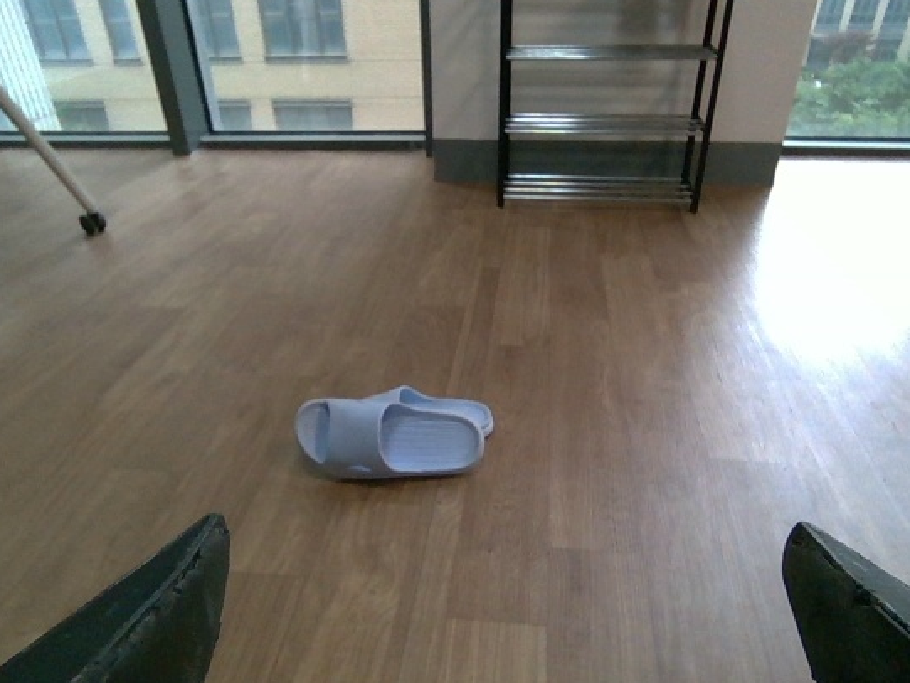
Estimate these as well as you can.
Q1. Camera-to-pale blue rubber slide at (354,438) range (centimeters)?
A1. roughly 80.0 centimeters

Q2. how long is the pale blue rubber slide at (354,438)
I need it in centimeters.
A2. roughly 23.0 centimeters

